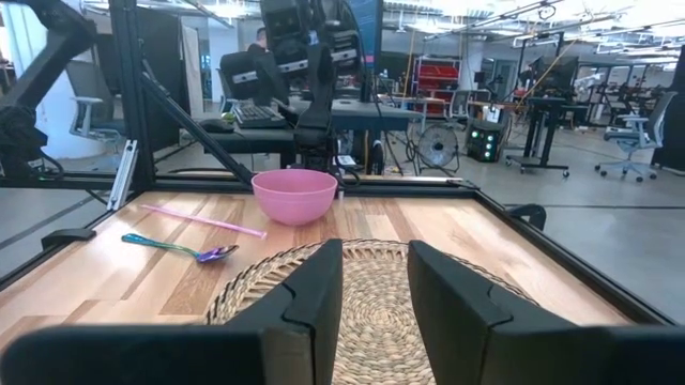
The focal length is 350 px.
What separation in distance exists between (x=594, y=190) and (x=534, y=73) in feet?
5.690

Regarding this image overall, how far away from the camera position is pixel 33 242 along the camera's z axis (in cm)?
50.9

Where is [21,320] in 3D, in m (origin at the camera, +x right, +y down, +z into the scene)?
(-0.326, 0.129, 0.348)

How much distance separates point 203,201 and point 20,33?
3.575 meters

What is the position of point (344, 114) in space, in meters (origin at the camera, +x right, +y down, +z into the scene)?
(0.003, -0.273, 1.211)

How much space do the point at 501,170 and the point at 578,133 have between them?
193.6cm

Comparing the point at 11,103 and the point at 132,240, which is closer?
the point at 132,240

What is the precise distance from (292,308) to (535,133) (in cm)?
535.9

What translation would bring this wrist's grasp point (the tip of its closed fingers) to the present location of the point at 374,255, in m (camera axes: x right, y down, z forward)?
(0.035, 0.072, 0.400)

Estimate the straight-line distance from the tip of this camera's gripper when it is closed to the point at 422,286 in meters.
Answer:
0.023

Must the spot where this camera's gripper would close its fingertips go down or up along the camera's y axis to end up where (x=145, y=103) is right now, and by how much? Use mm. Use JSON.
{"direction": "up", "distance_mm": 201}

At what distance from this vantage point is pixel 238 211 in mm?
659

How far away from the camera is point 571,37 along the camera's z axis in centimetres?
489.5

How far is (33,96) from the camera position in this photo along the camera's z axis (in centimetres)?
69.3

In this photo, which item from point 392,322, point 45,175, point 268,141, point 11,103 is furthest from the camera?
point 268,141

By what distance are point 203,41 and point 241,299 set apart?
4.787 m

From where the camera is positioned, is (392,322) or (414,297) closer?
(414,297)

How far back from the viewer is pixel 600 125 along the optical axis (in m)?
5.202

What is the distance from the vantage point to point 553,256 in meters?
0.530

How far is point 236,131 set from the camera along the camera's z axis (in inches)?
44.97

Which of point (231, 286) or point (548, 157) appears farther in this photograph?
point (548, 157)

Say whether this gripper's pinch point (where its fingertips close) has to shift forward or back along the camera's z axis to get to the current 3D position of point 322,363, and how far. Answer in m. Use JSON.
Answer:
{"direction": "back", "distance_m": 0.040}

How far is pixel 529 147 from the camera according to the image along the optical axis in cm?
475.7

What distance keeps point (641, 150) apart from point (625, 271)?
357.1 centimetres

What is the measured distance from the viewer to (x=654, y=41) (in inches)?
183.34

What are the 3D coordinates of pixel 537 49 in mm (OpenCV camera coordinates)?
(2812, -2074, 4962)

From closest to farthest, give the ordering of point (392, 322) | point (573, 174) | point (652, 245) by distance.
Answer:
point (392, 322)
point (652, 245)
point (573, 174)
